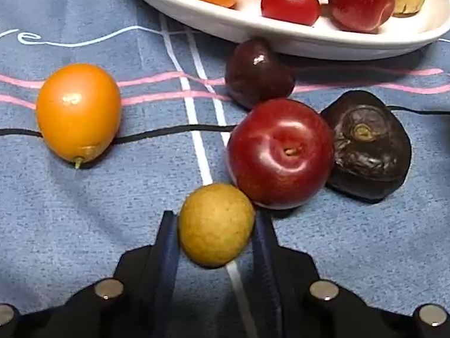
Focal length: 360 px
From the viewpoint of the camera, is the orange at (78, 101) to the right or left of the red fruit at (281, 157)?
left
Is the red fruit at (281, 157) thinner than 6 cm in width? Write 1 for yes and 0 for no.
1
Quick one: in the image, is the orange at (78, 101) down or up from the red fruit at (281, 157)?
up
